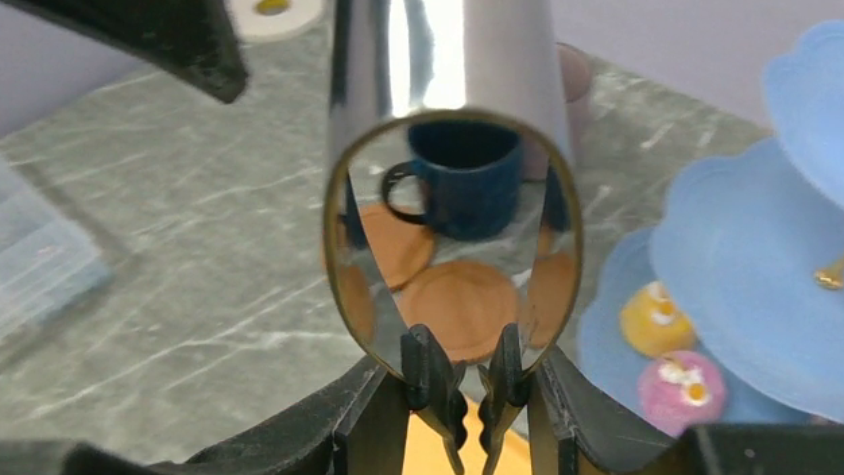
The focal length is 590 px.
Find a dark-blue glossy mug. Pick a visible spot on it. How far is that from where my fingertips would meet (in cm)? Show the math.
Where the fingertips would meet: at (472, 349), depth ~ 14.9 cm
Dark-blue glossy mug: at (477, 203), depth ~ 44.2 cm
Ahead = object depth - fingertip depth = 44.2 - 14.9 = 29.3 cm
Right of the fingertips ~ -0.7 cm
Down from the fingertips ~ -7.3 cm
Straight-line distance = sqrt(ahead**2 + right**2 + down**2) = sqrt(29.3**2 + (-0.7)**2 + (-7.3)**2) = 30.2 cm
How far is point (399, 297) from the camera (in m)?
0.45
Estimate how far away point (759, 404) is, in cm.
39.0
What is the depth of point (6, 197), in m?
0.47
